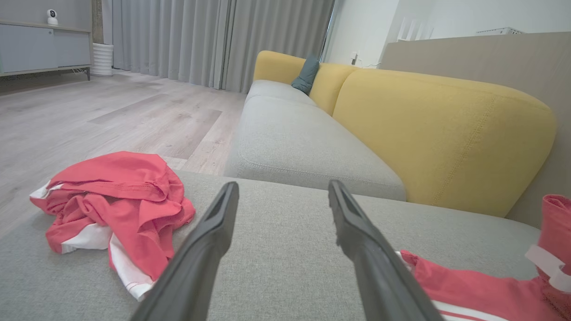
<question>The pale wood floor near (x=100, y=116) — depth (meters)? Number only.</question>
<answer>1.535</answer>
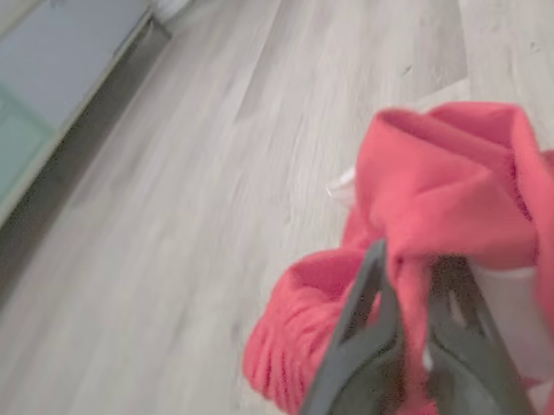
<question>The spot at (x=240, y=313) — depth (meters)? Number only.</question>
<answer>1.072</answer>
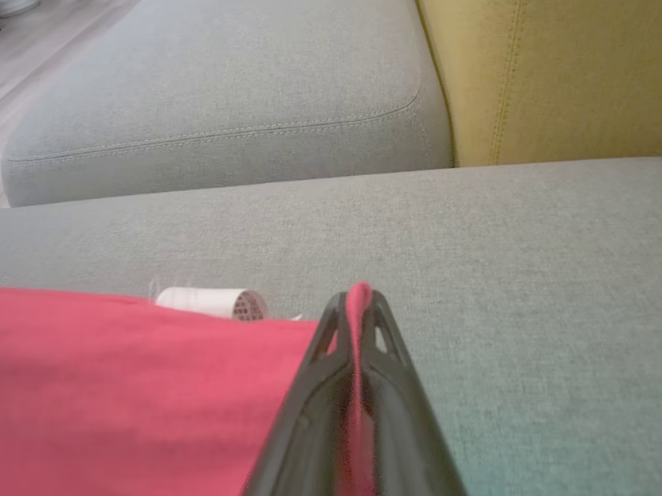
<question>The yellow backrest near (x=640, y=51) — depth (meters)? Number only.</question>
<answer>0.283</answer>
